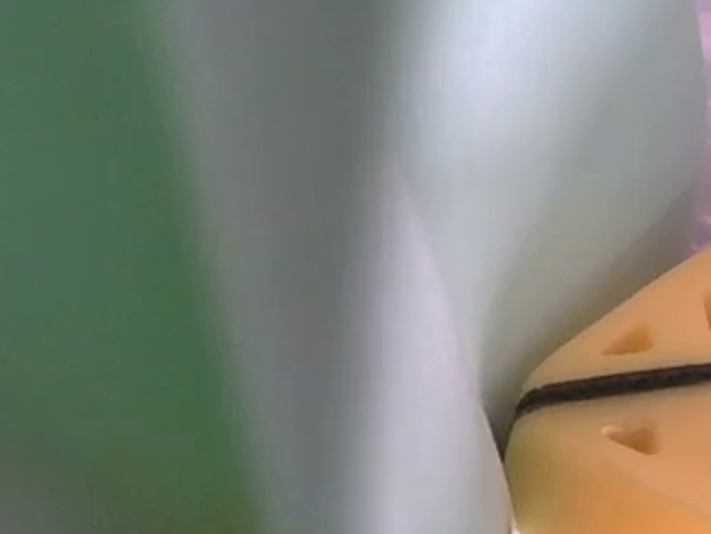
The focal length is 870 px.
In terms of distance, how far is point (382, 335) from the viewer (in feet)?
0.258

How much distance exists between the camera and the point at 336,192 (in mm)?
72

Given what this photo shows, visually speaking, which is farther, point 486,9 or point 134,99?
point 486,9

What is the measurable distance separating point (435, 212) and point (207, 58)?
29mm

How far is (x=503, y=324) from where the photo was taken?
9.5 cm

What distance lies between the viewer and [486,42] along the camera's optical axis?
0.081 m

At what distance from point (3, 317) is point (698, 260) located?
0.080 metres

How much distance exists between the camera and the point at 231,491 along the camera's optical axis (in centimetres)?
6.7

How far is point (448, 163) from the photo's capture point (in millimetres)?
81

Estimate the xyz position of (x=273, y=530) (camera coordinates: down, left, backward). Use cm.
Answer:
(2.1, 0.6, -7.0)

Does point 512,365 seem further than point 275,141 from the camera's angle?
Yes

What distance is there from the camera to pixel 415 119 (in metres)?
0.077

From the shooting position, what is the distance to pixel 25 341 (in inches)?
2.17

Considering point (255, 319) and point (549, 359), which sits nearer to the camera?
point (255, 319)

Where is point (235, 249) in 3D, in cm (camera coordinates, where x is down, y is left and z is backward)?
(-0.1, 0.8, -6.4)

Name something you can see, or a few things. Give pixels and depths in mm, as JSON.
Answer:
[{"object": "paper", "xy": [123, 172], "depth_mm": 56}]

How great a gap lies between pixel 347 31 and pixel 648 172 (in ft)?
0.192

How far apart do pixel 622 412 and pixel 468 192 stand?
2.8cm
